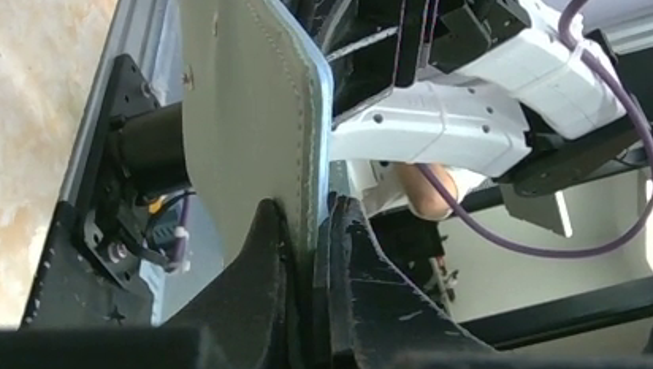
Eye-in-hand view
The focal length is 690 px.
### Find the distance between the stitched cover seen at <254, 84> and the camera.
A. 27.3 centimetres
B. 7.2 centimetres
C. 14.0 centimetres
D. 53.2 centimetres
C

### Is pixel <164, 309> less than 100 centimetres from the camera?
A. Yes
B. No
A

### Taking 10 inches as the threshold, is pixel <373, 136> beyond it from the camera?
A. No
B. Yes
B

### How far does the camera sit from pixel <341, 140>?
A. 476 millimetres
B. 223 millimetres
A

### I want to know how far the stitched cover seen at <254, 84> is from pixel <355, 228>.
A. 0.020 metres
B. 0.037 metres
B

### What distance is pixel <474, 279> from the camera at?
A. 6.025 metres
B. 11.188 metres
A

